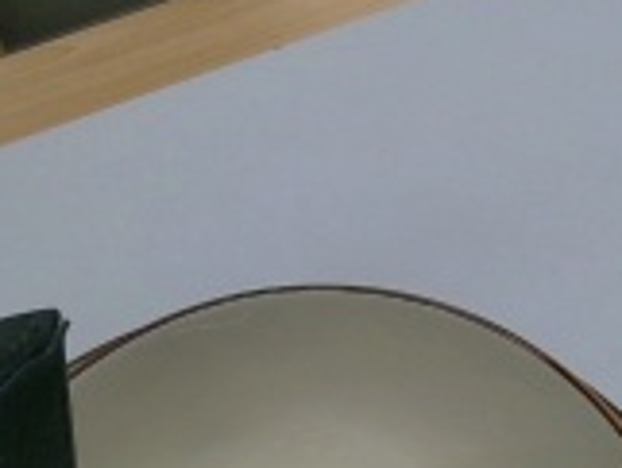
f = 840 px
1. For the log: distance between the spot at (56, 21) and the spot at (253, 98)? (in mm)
1278 mm
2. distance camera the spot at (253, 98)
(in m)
0.318 m
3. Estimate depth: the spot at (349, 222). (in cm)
26.8 cm
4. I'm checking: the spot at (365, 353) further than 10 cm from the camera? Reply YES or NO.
YES
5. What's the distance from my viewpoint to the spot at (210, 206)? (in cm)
27.9 cm
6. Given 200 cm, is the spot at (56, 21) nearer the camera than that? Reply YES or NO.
YES
